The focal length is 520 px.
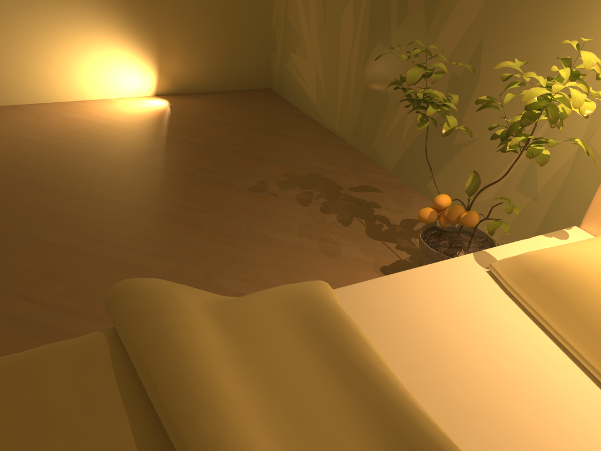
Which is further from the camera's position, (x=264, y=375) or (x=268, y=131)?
(x=268, y=131)

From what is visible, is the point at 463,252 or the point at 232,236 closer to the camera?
the point at 463,252

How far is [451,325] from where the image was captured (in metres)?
1.19

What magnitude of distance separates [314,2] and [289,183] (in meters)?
1.33

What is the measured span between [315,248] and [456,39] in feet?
3.60

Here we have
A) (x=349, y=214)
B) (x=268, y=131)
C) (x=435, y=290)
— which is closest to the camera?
(x=435, y=290)

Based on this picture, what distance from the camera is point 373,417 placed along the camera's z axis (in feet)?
2.91

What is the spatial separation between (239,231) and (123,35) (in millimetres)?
1947

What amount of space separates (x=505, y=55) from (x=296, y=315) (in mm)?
1506

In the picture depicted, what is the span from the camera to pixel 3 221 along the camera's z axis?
83.7 inches

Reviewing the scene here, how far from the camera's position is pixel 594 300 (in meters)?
1.13

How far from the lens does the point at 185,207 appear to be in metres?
2.34

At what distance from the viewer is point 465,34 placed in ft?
7.23

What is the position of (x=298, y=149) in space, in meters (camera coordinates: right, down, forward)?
(-0.01, -0.44, 3.03)

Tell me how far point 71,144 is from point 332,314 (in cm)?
228

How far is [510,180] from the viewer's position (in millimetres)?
2125

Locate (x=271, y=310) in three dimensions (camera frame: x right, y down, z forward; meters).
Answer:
(-0.06, 0.18, 1.13)

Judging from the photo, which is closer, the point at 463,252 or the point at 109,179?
the point at 463,252

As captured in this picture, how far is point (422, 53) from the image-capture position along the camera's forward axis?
2.46 meters

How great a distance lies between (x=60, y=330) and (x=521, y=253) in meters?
1.37

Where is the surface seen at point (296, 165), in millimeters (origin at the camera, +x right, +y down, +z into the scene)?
(-24, -323, 2825)

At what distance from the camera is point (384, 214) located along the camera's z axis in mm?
2427

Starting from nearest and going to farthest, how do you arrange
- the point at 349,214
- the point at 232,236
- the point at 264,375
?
the point at 264,375
the point at 232,236
the point at 349,214
